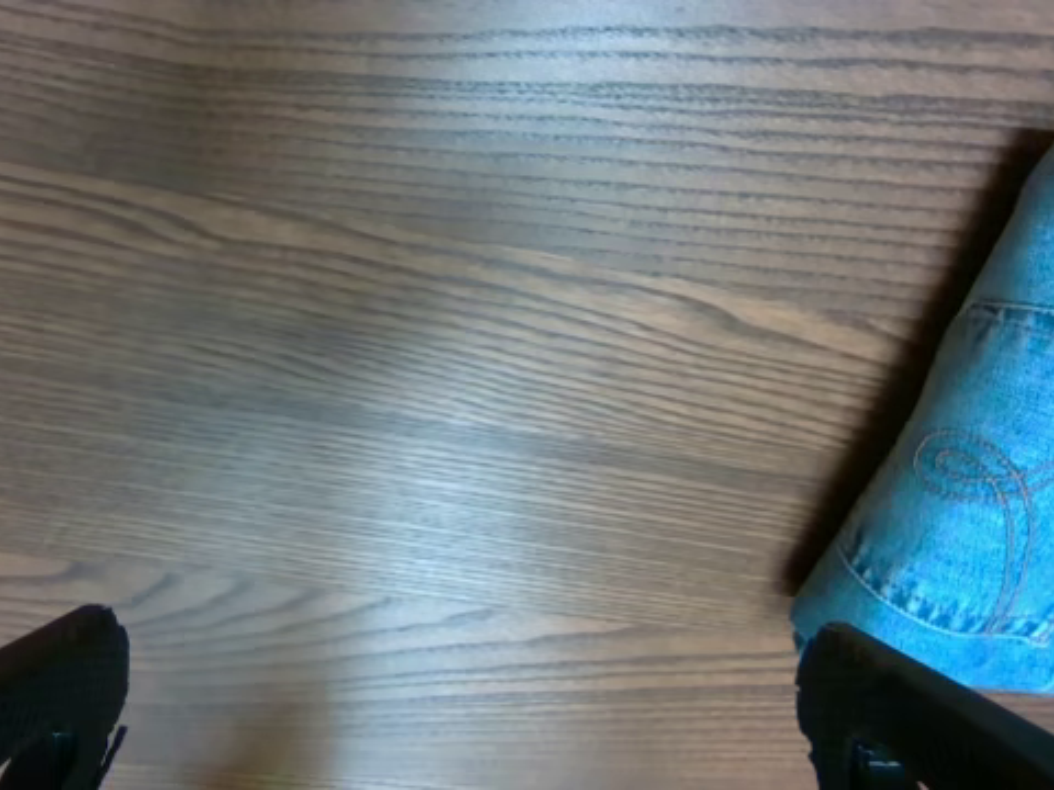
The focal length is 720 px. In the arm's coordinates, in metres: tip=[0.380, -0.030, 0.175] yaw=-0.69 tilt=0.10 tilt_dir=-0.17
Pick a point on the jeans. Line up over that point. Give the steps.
Jeans: at (995, 562)
Going straight down, the gripper lands at: (423, 291)
Gap right in the image ≈ 0.222 m
Gap up in the image ≈ -0.097 m
Image right, in the arm's axes = (cos(yaw), sin(yaw)) = (cos(-0.69), sin(-0.69)) = (0.771, -0.637)
Image up, in the arm's axes = (-sin(yaw), cos(yaw)) = (0.637, 0.771)
Move = gap right × image right + gap up × image up = 0.222 × (0.771, -0.637) + (-0.097) × (0.637, 0.771) = (0.109, -0.216) m
Target = tip + move = (0.380, -0.030) + (0.109, -0.216) = (0.489, -0.246) m
Distance to move = √(0.109² + (-0.216)²) = 0.242 m
Lined up before moving (within 0.02 m)? 0.242 ≥ 0.02, so no
